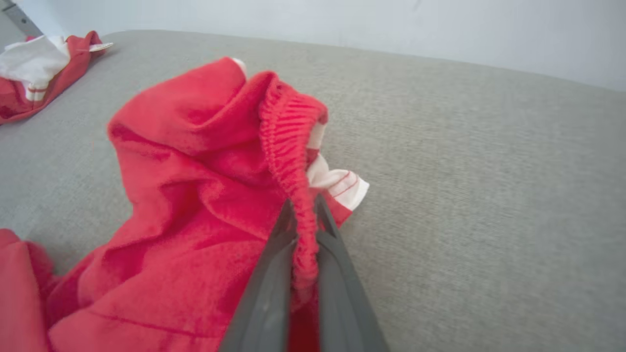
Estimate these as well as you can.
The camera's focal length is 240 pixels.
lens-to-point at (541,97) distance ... 18 centimetres.
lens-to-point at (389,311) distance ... 12 centimetres.
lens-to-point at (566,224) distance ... 12 centimetres.
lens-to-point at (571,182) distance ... 14 centimetres.
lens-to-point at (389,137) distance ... 18 centimetres.
